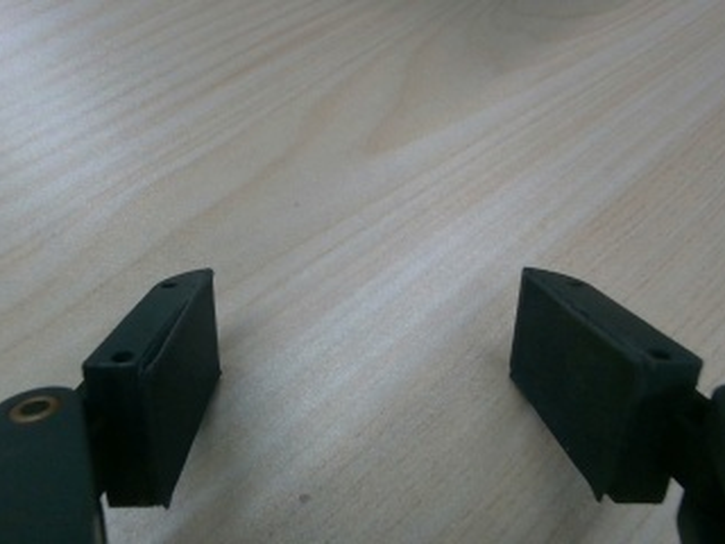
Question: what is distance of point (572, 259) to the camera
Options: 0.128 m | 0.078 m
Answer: 0.128 m

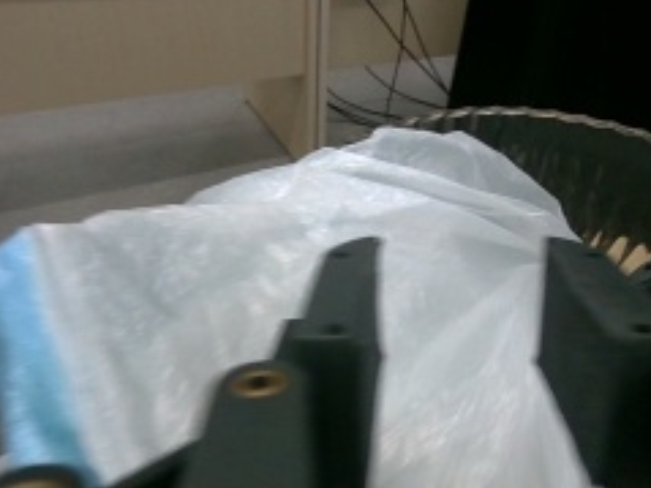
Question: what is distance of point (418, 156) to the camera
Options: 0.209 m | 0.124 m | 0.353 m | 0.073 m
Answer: 0.209 m

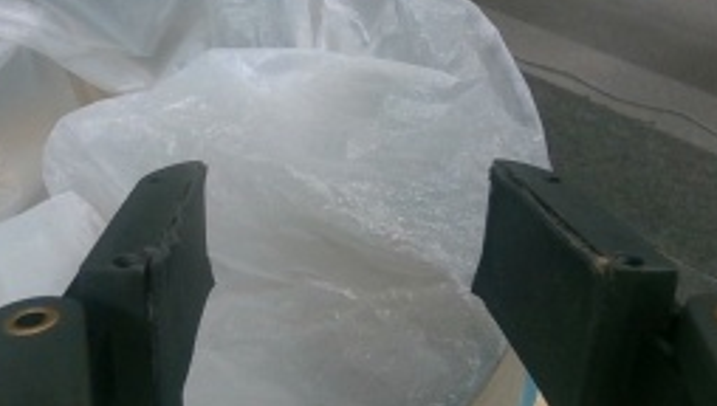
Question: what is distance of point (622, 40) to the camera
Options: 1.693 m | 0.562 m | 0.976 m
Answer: 1.693 m

